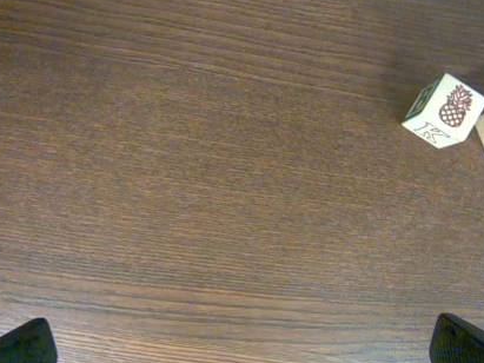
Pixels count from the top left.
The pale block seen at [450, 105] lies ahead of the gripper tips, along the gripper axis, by 6 inches.
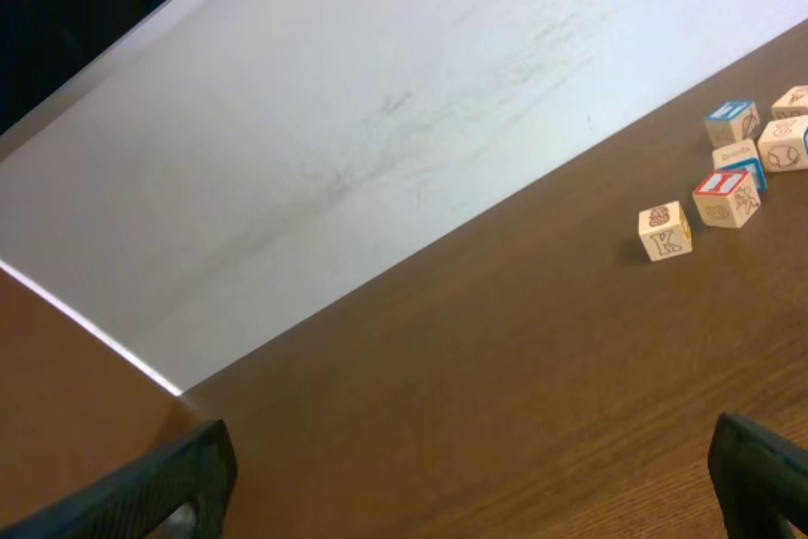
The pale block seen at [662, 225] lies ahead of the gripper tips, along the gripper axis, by 10 inches.
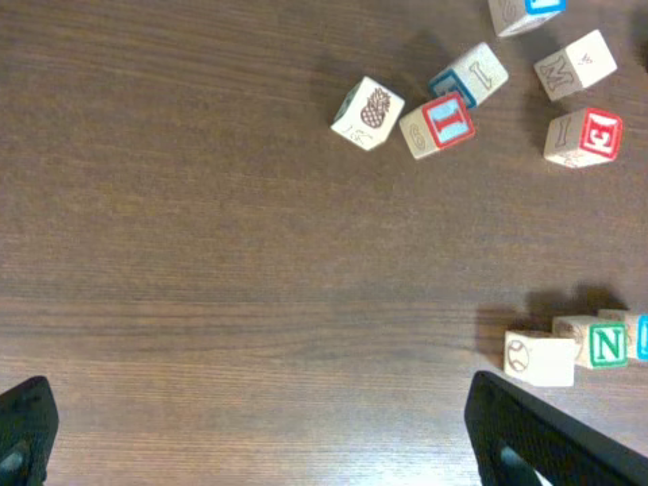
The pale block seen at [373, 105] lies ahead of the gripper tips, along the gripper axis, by 8 inches.
